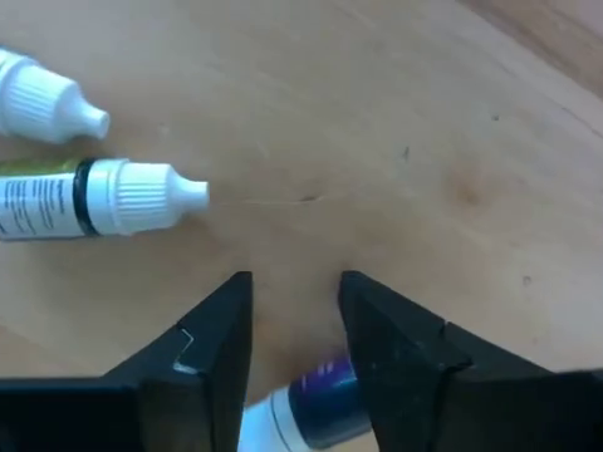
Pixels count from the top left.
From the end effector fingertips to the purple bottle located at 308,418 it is 3 cm.
